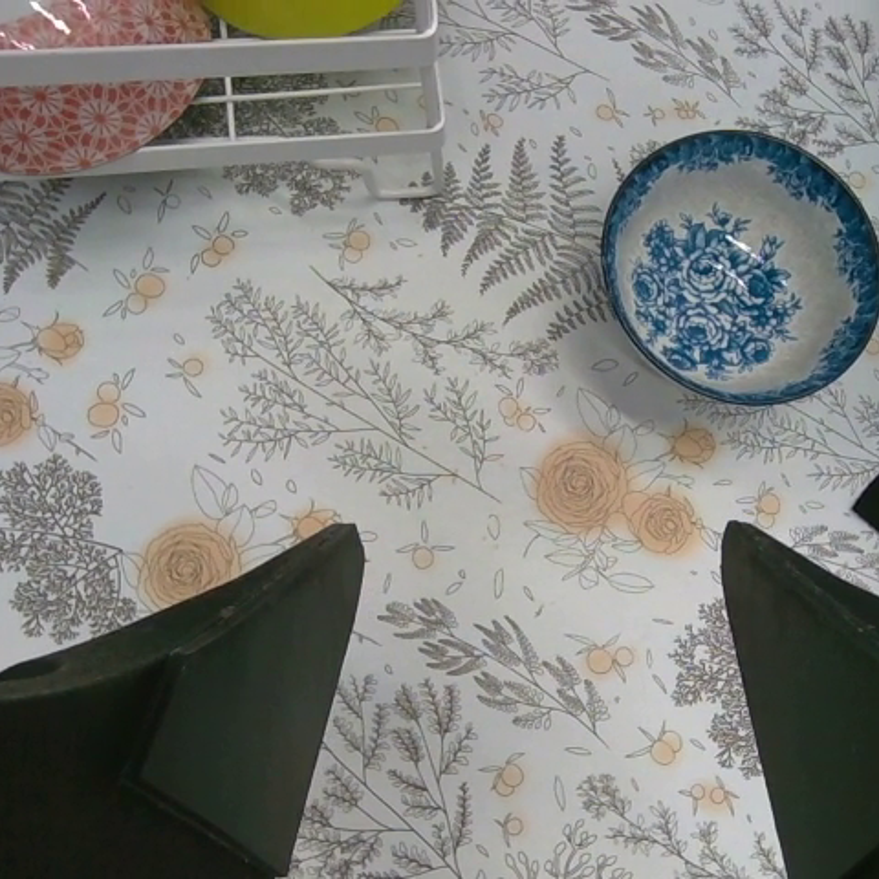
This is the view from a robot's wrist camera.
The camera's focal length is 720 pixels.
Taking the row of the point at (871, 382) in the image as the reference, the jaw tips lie below it.
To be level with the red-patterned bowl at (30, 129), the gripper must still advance 6.3 in.
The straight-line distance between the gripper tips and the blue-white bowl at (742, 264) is 9.3 in.
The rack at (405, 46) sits 7.1 in from the gripper's fingertips.
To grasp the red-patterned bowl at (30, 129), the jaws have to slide left.
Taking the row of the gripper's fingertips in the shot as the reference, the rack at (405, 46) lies above it.
